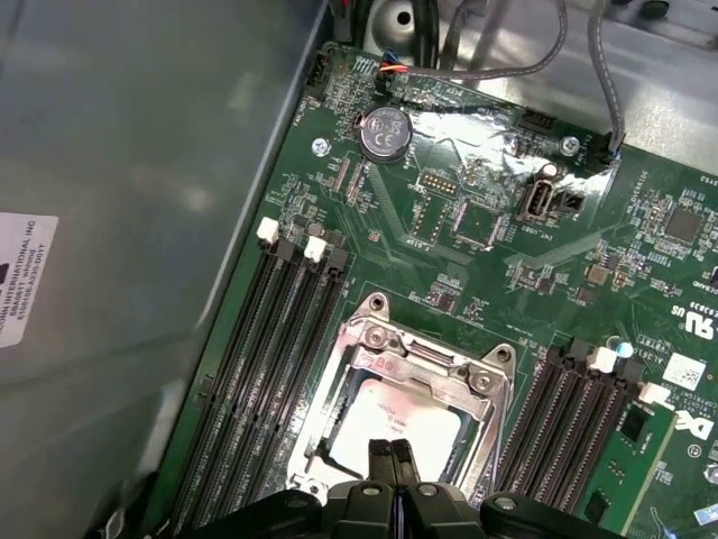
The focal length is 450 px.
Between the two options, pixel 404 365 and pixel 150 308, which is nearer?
pixel 150 308

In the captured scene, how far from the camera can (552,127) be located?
0.175 metres

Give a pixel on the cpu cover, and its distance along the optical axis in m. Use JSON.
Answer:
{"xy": [444, 378], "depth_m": 0.177}

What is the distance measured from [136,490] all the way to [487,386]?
0.520ft

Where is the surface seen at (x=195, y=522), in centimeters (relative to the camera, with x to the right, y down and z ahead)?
(-7.2, 11.0, 19.7)

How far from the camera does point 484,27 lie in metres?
0.195

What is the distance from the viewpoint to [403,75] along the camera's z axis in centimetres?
18.4

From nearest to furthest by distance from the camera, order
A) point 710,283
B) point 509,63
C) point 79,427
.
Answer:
point 79,427 → point 710,283 → point 509,63

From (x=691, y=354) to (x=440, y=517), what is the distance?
0.141 meters

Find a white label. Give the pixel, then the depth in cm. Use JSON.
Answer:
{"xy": [21, 275], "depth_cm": 9.0}

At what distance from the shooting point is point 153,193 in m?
0.123

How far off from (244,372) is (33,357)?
0.308 ft

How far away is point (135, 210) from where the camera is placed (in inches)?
4.64

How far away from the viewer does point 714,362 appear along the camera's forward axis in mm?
172

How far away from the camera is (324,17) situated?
0.182m

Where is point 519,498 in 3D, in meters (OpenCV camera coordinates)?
(0.037, 0.050, 0.099)

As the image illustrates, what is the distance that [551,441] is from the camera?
17.7 cm

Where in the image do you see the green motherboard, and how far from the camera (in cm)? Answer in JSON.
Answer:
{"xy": [470, 282], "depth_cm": 18.3}

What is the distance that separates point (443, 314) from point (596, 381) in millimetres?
63

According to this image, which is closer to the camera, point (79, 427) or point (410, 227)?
point (79, 427)
